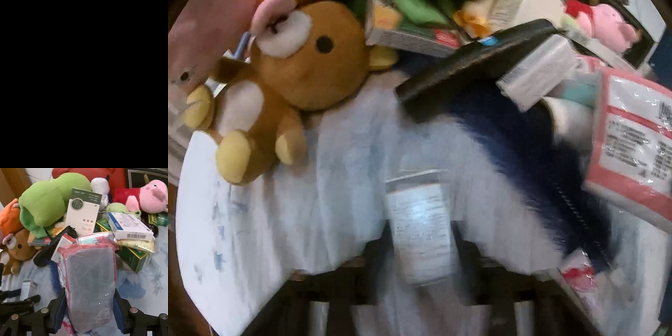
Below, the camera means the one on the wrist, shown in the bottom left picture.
Can you tell whether the pink tissue pack @ (89, 282) is broader than 8 centimeters?
A: Yes
B: No
B: No

Which of the pink tissue pack @ (89, 282) and the white box @ (28, 287) is the camera farther from?
A: the pink tissue pack
B: the white box
B: the white box

So how far is the pink tissue pack @ (89, 282) from the white box @ (28, 287)?
A: 41.6 centimeters
B: 9.7 centimeters
C: 20.1 centimeters
D: 4.7 centimeters
C: 20.1 centimeters

